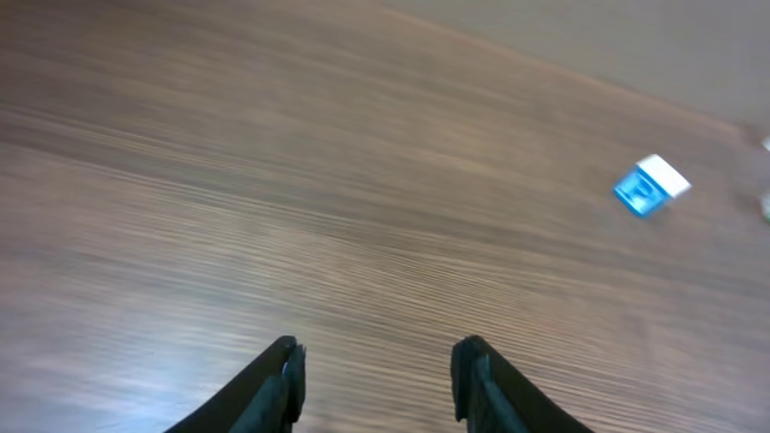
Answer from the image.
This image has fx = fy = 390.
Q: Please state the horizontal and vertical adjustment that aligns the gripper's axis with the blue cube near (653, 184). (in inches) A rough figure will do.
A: right 8 in, down 1 in
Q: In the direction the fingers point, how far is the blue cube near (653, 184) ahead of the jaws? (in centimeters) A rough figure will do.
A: approx. 19 cm
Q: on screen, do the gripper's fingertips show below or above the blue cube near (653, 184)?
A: below
